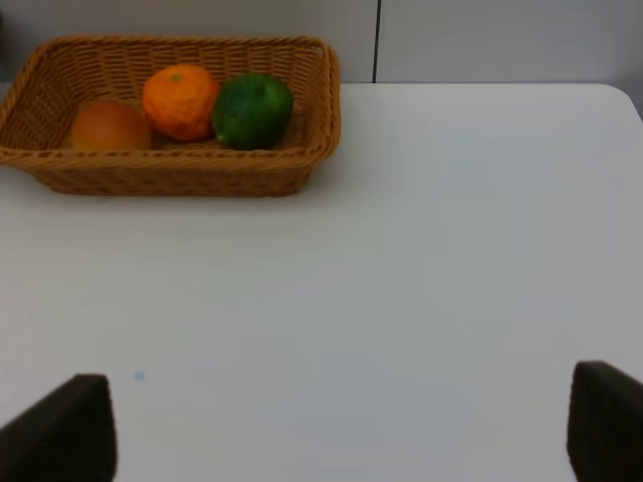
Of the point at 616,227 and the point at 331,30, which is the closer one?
the point at 616,227

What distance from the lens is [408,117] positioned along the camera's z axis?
2.059ft

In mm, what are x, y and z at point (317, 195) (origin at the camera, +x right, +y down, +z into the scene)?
(-6, -43, 551)

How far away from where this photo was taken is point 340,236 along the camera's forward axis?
517 millimetres

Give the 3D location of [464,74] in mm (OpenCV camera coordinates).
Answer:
(151, -180, 662)

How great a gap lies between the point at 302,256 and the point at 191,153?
4.85 inches

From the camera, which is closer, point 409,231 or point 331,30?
point 409,231

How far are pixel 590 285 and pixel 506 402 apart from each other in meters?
0.131

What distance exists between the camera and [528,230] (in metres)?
0.521

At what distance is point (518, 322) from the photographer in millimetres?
457

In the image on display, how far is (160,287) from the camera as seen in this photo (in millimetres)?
481

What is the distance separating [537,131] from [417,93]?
0.424 feet

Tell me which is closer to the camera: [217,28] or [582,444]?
[582,444]

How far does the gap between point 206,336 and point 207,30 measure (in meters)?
0.342

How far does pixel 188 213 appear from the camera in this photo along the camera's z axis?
53.6cm

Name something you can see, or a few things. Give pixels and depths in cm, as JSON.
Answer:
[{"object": "tan basket", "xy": [171, 171], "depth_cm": 50.4}]

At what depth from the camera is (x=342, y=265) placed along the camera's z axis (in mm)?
495

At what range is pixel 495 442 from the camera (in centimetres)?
39.5
